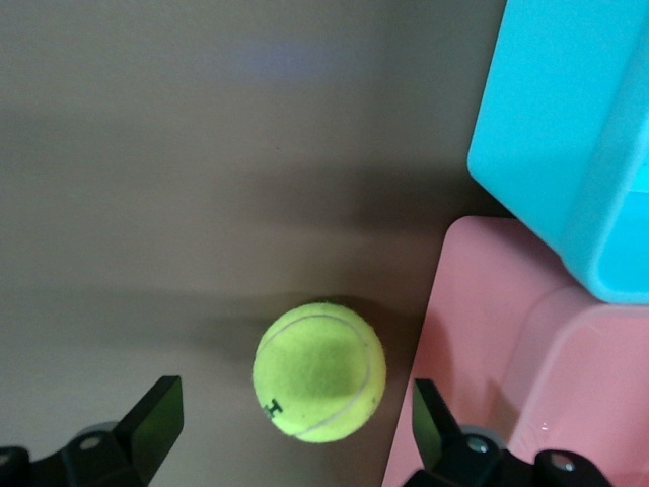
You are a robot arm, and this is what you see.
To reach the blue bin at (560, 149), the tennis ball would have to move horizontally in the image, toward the right.
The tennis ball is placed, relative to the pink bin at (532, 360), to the left in this shot.
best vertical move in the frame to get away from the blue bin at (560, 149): down
